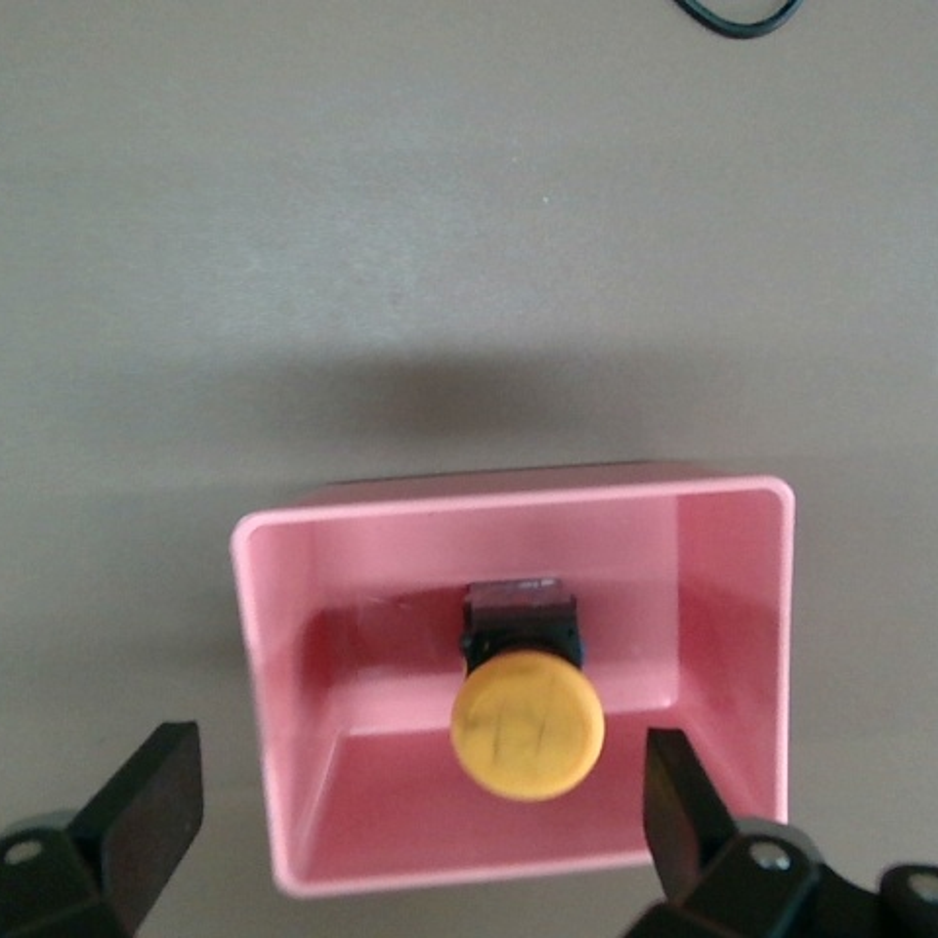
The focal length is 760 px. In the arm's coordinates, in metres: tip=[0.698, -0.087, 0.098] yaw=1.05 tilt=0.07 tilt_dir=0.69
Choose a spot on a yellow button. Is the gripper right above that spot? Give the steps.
Yellow button: pixel (528, 722)
Going straight down, the gripper lands at: (426, 601)
Offset right in the picture ~ 0.025 m
Offset up in the picture ~ -0.008 m
Picture right, in the arm's axes = (cos(yaw), sin(yaw)) = (cos(1.05), sin(1.05)) = (0.498, 0.867)
Picture up, in the arm's axes = (-sin(yaw), cos(yaw)) = (-0.867, 0.498)
Move = offset right * picture right + offset up * picture up = 0.025 * (0.498, 0.867) + (-0.008) * (-0.867, 0.498) = (0.019, 0.018) m
Goal = tip + move = (0.698, -0.087) + (0.019, 0.018) = (0.717, -0.069) m
Distance to move = sqrt(0.019**2 + 0.018**2) = 0.026 m
Lined up (within 0.02 m)? 0.026 >= 0.02, so no
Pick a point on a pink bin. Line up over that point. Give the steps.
Pink bin: pixel (673, 557)
Going straight down, the gripper lands at: (426, 601)
Offset right in the picture ~ 0.088 m
Offset up in the picture ~ 0.013 m
Picture right, in the arm's axes = (cos(yaw), sin(yaw)) = (cos(1.05), sin(1.05)) = (0.498, 0.867)
Picture up, in the arm's axes = (-sin(yaw), cos(yaw)) = (-0.867, 0.498)
Move = offset right * picture right + offset up * picture up = 0.088 * (0.498, 0.867) + 0.013 * (-0.867, 0.498) = (0.033, 0.083) m
Goal = tip + move = (0.698, -0.087) + (0.033, 0.083) = (0.731, -0.004) m
Distance to move = sqrt(0.033**2 + 0.083**2) = 0.089 m
Lined up before the move (within 0.02 m)? 0.089 >= 0.02, so no
